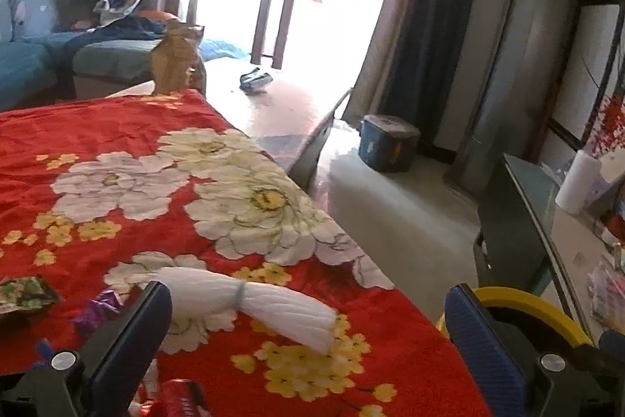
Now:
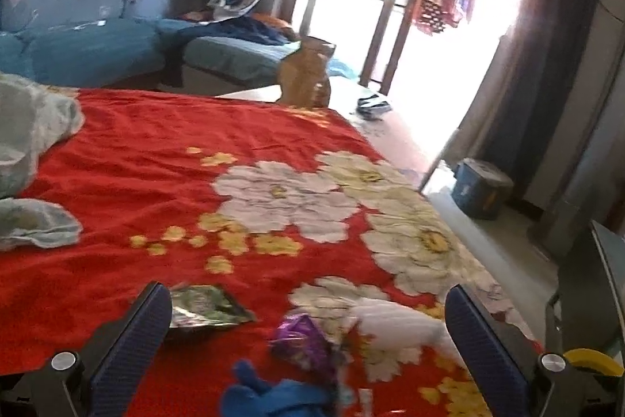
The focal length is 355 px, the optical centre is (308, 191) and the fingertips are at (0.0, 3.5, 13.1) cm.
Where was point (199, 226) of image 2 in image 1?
[34, 226]
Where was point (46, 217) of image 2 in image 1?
out of view
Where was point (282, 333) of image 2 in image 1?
[85, 311]
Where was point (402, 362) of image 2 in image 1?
[211, 330]
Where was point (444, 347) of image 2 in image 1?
[250, 309]
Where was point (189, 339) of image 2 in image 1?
[5, 326]
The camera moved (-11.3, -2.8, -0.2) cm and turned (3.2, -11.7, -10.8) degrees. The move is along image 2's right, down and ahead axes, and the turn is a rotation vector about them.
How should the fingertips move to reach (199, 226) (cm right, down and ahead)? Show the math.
Same point in image 1: (34, 226)
Lens distortion: too large to triangulate
Depth ≈ 32.2 cm
Right of the camera ≈ -10.3 cm
Down from the camera ≈ 3.4 cm
From the fingertips = (right, down, depth) - fingertips = (-10.3, 3.4, 32.2) - (0.0, 3.5, 13.1) = (-10.3, -0.1, 19.1) cm
Between the fingers? no
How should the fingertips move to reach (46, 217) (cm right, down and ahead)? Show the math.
Same point in image 1: out of view, so can't triangulate
Depth ≈ 25.6 cm
Right of the camera ≈ -23.8 cm
Down from the camera ≈ 2.4 cm
From the fingertips = (right, down, depth) - fingertips = (-23.8, 2.4, 25.6) - (0.0, 3.5, 13.1) = (-23.8, -1.1, 12.5) cm
Between the fingers? no
